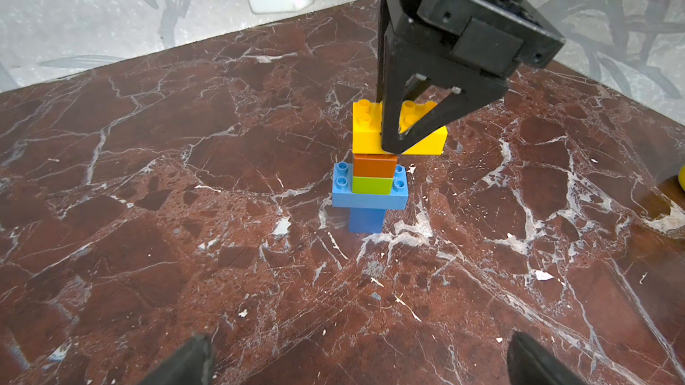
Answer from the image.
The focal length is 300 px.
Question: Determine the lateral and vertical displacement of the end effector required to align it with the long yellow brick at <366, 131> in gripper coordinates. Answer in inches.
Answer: You'd move 0.2 inches to the right and 1.0 inches up.

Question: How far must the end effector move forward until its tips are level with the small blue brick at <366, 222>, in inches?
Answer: About 6.6 inches along the axis.

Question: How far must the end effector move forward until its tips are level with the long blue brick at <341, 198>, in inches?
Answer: About 6.0 inches along the axis.

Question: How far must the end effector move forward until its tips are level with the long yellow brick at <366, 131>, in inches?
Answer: About 5.1 inches along the axis.

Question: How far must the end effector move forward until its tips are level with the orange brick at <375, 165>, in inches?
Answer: About 5.4 inches along the axis.

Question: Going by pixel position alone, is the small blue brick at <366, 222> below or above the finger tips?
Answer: The small blue brick at <366, 222> appears above the finger tips in the photo.

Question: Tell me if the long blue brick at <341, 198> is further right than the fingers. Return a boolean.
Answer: False

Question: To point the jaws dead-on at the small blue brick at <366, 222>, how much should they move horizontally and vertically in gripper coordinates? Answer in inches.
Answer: To center the small blue brick at <366, 222> on the tool axis, the gripper moves 0.3 inches to the right and 2.7 inches down.

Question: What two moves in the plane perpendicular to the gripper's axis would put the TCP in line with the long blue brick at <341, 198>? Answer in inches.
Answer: Aligning the claw with the long blue brick at <341, 198> in the tool frame takes 0.6 inches to the left and 1.4 inches down.

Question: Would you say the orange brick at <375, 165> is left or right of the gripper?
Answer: My answer: right.

